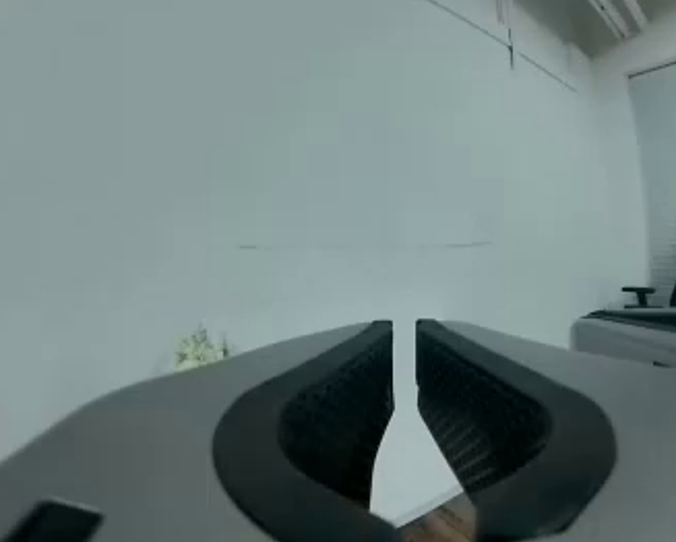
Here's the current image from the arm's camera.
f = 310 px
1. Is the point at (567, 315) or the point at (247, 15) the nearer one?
the point at (247, 15)
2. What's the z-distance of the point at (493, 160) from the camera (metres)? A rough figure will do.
1.24 m
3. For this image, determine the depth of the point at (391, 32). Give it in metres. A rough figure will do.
0.93 m
